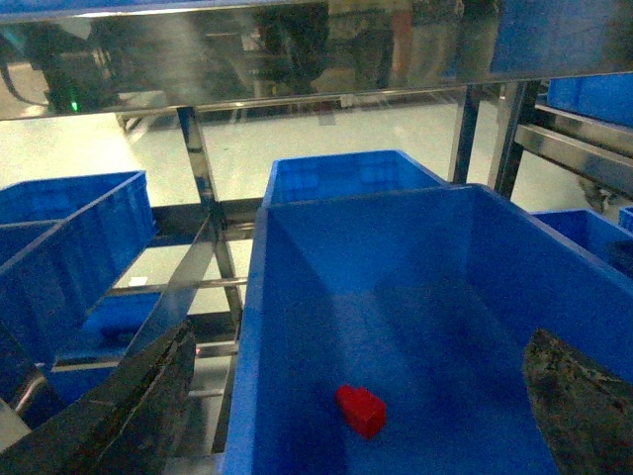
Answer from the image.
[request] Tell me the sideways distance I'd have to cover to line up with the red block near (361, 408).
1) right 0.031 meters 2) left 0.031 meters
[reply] 1
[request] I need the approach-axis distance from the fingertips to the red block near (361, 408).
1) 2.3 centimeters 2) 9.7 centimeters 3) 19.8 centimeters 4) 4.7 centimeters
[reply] 3
